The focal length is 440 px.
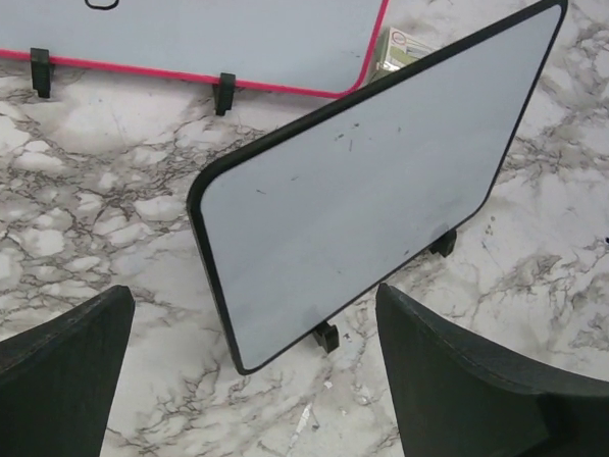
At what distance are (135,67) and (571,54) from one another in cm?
57.9

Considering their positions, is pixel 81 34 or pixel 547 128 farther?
pixel 547 128

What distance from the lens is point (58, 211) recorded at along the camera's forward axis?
34.2cm

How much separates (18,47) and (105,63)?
0.212 ft

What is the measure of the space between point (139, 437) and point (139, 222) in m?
0.169

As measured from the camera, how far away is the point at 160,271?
36.0 centimetres

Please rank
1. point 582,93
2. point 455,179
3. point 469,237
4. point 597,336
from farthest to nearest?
1. point 582,93
2. point 597,336
3. point 469,237
4. point 455,179

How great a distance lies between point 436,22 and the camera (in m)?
0.548

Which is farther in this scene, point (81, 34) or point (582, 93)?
point (582, 93)

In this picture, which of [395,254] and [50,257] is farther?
[395,254]

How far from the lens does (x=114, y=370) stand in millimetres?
126

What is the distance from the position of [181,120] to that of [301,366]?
0.245 metres

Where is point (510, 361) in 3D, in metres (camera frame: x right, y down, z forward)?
(0.039, 0.025, 0.085)

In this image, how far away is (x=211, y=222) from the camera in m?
0.213

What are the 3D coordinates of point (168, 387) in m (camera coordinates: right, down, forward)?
(-0.108, 0.126, 0.341)

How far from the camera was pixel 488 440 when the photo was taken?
0.243 feet

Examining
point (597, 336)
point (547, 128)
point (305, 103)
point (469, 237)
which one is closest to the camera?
point (305, 103)

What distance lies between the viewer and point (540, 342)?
488 millimetres

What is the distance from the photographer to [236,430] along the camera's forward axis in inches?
13.85

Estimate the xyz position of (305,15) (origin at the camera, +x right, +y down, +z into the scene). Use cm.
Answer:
(0.0, -18.0, 37.7)

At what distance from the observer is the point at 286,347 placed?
35.9 cm

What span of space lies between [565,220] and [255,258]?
448 millimetres

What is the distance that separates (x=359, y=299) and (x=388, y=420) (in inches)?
4.42
